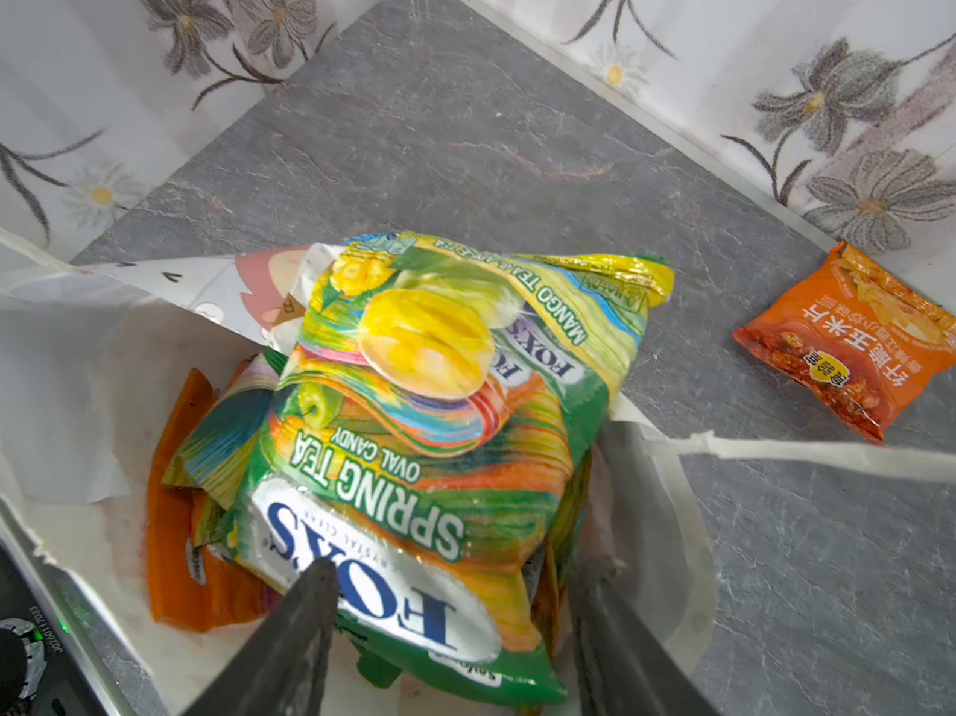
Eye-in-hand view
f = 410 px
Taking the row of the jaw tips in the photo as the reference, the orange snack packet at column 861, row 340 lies above it.
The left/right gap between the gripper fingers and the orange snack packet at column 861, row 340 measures 0.353 m right.
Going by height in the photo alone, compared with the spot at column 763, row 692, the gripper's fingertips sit higher.
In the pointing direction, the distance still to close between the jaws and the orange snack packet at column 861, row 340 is 0.247 m.
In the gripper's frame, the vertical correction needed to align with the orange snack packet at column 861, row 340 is 0.064 m down.
